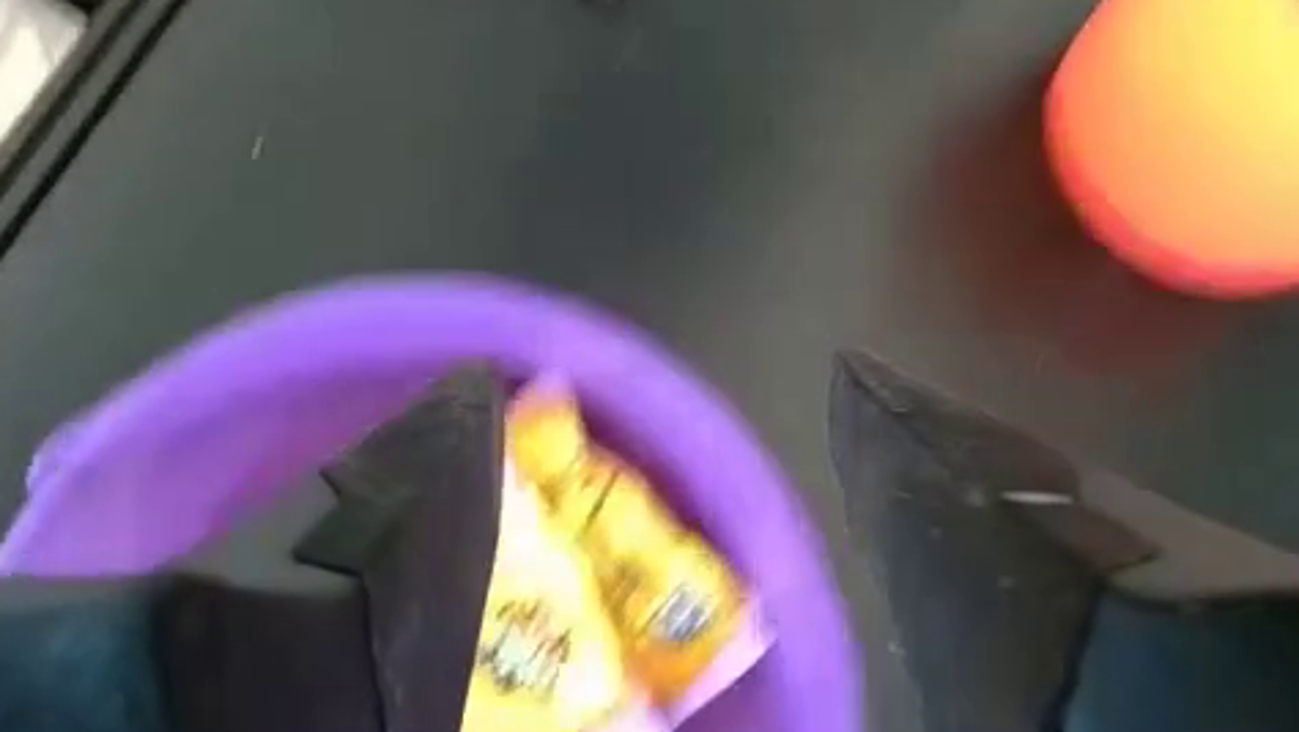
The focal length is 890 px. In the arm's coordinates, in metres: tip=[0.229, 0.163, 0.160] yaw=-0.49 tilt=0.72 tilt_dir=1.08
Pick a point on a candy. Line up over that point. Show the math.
Candy: at (582, 571)
Going straight down, the gripper lands at: (630, 470)
Gap right in the picture ≈ -0.009 m
Gap up in the picture ≈ -0.019 m
Picture right, in the arm's axes = (cos(yaw), sin(yaw)) = (cos(-0.49), sin(-0.49)) = (0.882, -0.471)
Picture up, in the arm's axes = (-sin(yaw), cos(yaw)) = (0.471, 0.882)
Move = gap right * picture right + gap up * picture up = -0.009 * (0.882, -0.471) + (-0.019) * (0.471, 0.882) = (-0.017, -0.013) m
New position = tip + move = (0.229, 0.163) + (-0.017, -0.013) = (0.212, 0.150) m
Distance to move = sqrt((-0.017)^2 + (-0.013)^2) = 0.021 m
Lined up to begin with (within 0.02 m)? 0.021 >= 0.02, so no
